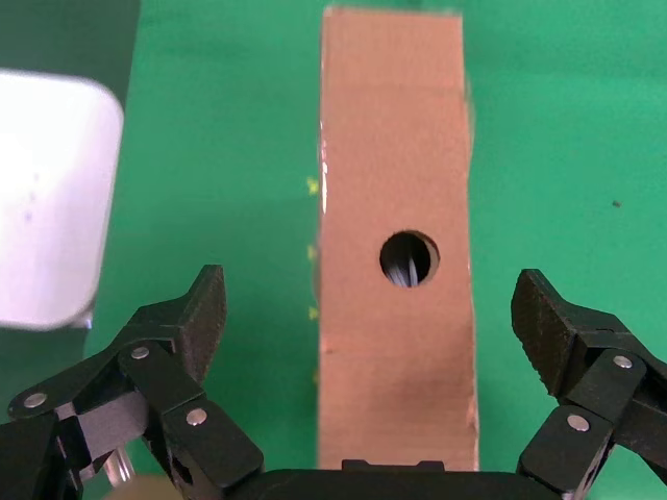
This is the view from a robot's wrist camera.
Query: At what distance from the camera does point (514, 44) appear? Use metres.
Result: 0.380 metres
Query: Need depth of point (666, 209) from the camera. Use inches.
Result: 13.8 inches
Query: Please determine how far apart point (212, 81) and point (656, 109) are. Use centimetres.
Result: 37.1 centimetres
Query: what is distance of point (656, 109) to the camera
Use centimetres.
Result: 36.1 centimetres
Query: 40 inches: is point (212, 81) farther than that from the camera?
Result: no
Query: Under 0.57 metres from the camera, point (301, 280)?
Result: yes
